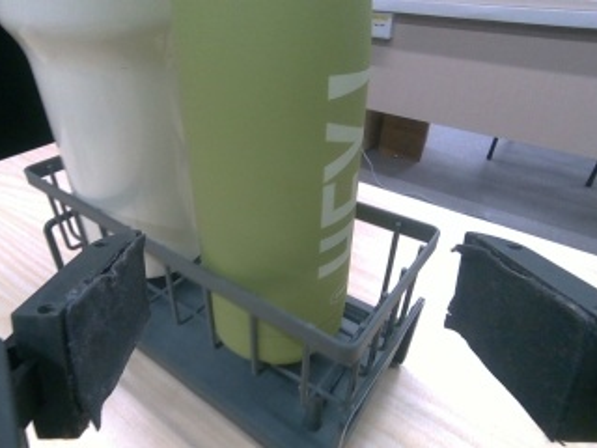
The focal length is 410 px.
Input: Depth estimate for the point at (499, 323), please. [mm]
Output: 87 millimeters.
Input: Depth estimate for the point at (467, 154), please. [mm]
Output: 2176 millimeters.
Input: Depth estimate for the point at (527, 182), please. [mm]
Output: 1945 millimeters.
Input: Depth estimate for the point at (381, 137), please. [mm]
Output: 2146 millimeters.
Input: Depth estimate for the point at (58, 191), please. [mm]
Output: 220 millimeters.
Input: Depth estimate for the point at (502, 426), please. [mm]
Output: 230 millimeters.
